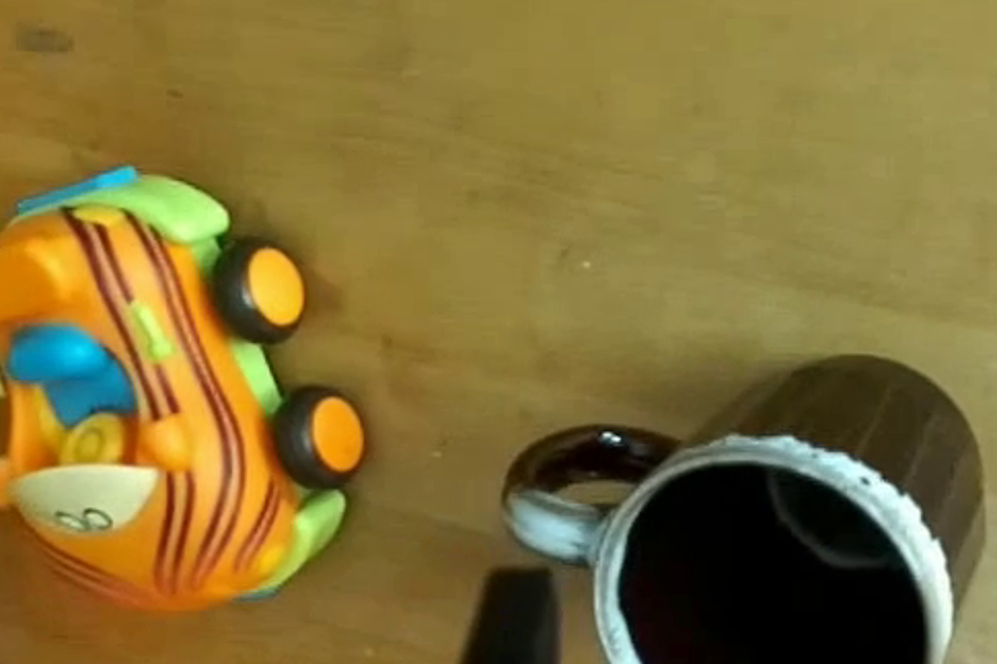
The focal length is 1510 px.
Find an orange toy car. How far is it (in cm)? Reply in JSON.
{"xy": [171, 469], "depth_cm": 38.9}
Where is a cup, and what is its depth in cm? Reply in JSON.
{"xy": [784, 547], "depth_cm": 37.7}
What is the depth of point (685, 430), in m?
0.395
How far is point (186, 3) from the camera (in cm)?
40.1
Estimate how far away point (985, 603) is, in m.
0.382
